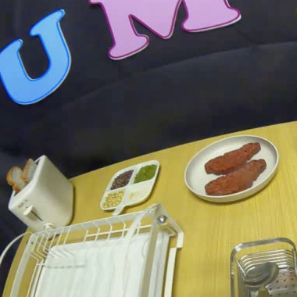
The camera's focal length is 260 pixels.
<question>I need to know if the spot at x=123, y=174 is closer than 0.3 m to the camera.</question>
<answer>Nope.</answer>
<question>depth from camera for the spot at x=201, y=229
Round it.</question>
<answer>Approx. 0.40 m.</answer>
<question>When you look at this photo, can you tell me which of the two, the spot at x=274, y=79 or the spot at x=70, y=291, is positioned farther away from the camera that took it?</question>
<answer>The spot at x=274, y=79.</answer>
<question>Which lies at the greater depth: the spot at x=144, y=230 or the spot at x=114, y=190?</question>
<answer>The spot at x=114, y=190.</answer>
<question>Report the point-to-point distance between the small tray at pixel x=131, y=185 and the spot at x=144, y=230. Round it.</question>
<answer>Approx. 0.18 m.</answer>
<question>Which one is more distant from the lens: the small tray at pixel x=131, y=185 or the spot at x=72, y=82?</question>
<answer>The spot at x=72, y=82.</answer>
<question>Calculate the distance from the spot at x=114, y=190 to the spot at x=274, y=79. Round it.</question>
<answer>Approx. 0.52 m.</answer>
<question>How far would I have to move to get from the spot at x=70, y=291 to the spot at x=201, y=229 in a straight line? Round it.</question>
<answer>Approx. 0.31 m.</answer>
